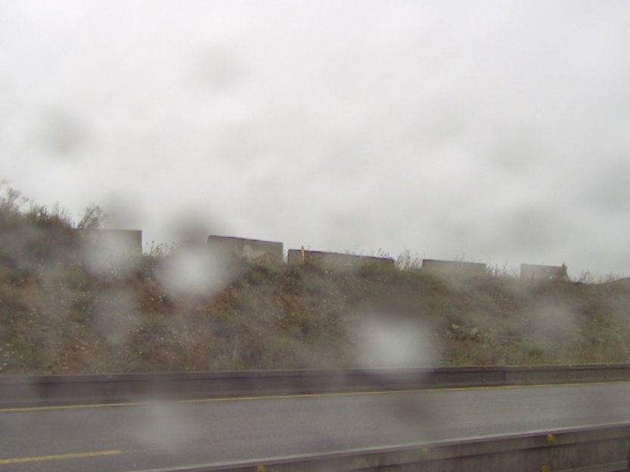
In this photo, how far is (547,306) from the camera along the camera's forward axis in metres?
30.6

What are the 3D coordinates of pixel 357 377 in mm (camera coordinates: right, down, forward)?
(841, 2765, 15055)

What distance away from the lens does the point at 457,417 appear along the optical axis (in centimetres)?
1068

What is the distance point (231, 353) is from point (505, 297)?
48.1 feet

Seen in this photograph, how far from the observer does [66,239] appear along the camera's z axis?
64.3 ft

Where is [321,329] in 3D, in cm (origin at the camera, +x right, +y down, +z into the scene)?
(18, 267, 2204)

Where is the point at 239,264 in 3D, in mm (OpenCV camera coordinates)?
(-2349, 857, 22927)

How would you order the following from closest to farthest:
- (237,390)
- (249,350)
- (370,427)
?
(370,427), (237,390), (249,350)

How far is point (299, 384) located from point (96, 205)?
987cm

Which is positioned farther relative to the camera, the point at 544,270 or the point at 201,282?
the point at 544,270

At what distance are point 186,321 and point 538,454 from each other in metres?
14.0

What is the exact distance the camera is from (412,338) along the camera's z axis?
22.4 m

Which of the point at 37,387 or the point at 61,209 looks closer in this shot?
the point at 37,387

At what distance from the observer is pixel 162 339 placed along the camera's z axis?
18.5 metres

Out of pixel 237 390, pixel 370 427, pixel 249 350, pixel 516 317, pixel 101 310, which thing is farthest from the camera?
pixel 516 317

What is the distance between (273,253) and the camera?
2857cm

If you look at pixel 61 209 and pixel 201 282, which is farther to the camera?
pixel 201 282

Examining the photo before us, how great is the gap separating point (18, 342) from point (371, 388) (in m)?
8.28

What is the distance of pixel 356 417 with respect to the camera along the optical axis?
1022 cm

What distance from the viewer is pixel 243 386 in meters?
13.4

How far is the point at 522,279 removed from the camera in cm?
3131

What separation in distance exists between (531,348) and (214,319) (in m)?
12.0

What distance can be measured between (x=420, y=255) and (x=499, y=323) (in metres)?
8.26
